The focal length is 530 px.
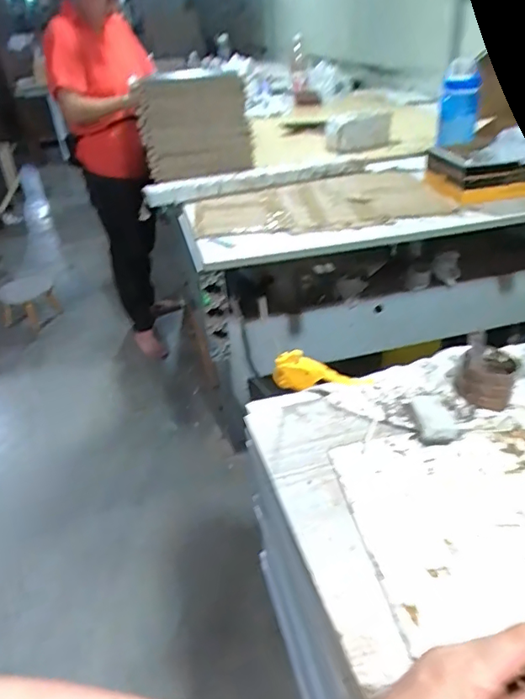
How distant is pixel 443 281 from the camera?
1.687 m

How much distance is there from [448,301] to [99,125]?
146.3cm

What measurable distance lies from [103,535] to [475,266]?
153.4 centimetres

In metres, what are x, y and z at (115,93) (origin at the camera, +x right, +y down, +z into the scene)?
(-0.529, -0.923, 1.910)

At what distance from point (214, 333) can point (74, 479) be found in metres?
1.114

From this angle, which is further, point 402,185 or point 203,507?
point 203,507

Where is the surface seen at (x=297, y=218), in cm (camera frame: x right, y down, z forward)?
(8.5, -31.7, 128.4)

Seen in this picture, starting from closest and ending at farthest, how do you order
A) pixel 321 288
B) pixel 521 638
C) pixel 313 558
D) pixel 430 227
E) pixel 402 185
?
pixel 521 638, pixel 313 558, pixel 430 227, pixel 402 185, pixel 321 288

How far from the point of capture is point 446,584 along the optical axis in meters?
0.451

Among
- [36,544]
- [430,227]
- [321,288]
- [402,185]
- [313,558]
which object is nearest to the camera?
[313,558]

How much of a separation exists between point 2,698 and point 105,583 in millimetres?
1634

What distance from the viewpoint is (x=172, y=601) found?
1554mm

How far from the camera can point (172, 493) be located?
1865mm

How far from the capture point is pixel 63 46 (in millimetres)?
1548

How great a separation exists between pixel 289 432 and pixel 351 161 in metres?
1.171

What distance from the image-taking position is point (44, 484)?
6.679ft

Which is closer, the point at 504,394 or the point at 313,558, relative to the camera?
the point at 313,558

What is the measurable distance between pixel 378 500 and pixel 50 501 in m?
1.765

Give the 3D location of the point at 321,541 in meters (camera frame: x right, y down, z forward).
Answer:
(0.055, 0.180, 0.496)

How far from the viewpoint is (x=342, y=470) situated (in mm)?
571

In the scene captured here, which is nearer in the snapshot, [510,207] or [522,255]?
[510,207]

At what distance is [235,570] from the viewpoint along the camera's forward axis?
150.7 centimetres

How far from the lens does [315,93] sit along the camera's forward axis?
2552mm
